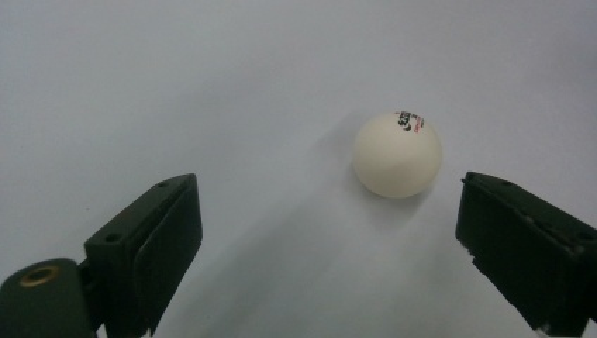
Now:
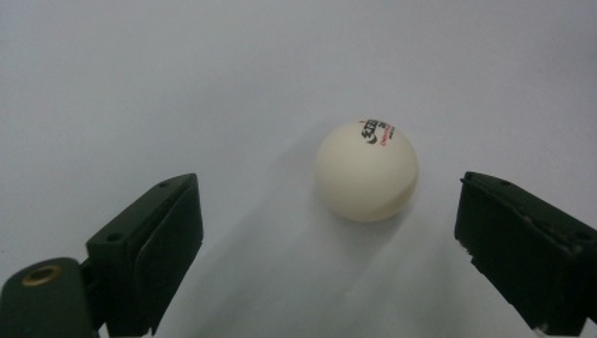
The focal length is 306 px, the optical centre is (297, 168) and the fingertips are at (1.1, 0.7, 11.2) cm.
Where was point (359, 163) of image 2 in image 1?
[396, 147]
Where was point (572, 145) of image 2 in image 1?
[572, 146]
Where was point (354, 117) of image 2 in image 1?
[386, 110]
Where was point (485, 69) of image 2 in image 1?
[496, 74]
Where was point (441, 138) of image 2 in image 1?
[457, 133]
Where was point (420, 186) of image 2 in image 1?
[440, 172]
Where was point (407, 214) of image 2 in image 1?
[427, 197]
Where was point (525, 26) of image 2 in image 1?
[533, 36]
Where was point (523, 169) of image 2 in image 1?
[529, 164]
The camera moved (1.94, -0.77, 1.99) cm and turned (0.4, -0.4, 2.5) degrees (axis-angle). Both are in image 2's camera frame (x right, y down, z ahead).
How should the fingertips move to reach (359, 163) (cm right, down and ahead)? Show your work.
In image 1: (396, 147)
Lens distortion: small
Without the rotation = (396, 147) rotated by (-0.4, 0.4, -2.5) degrees = (397, 145)
Shift in x = 397 − 359 = 38 px
Pixels from centre = 397 − 297 = 100 px
Depth = (focal length × move right − pixels from centre × move ahead) / shift = (306 × 1.94 − 100 × 1.99) / 38 = (593.64 − 199) / 38 = 394.64 / 38 = 10.4 cm
Right of the camera = (x − centre x) × depth / focal length = (359 − 297) × 10.4 / 306 = 2.1 cm
Down from the camera = (y − centre y) × depth / focal length = (163 − 168) × 10.4 / 306 = -0.2 cm
From the fingertips = (right, down, depth) − fingertips = (2.1, -0.2, 10.4) − (1.1, 0.7, 11.2) = (1.0, -0.9, -0.8) cm
Between the fingers? maybe
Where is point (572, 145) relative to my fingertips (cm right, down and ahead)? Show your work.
In image 1: (572, 146)
Lens distortion: small
Without the rotation = (572, 146) rotated by (-0.4, 0.4, -2.5) degrees = (575, 136)
Shift in y = 136 − 145 = -9 px, too small to triangulate
Estimated depth ≈ 16.0 cm
Right of the camera ≈ 14.6 cm
Down from the camera ≈ -1.2 cm
From the fingertips = (right, down, depth) − fingertips = (14.6, -1.2, 16.0) − (1.1, 0.7, 11.2) = (13.5, -1.9, 4.8) cm
Between the fingers? no
